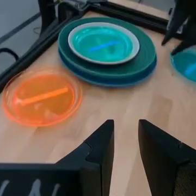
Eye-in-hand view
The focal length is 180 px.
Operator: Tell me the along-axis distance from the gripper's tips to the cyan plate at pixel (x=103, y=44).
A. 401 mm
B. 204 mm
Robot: A. 401 mm
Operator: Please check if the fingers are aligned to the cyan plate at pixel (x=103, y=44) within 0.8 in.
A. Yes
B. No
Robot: B. No
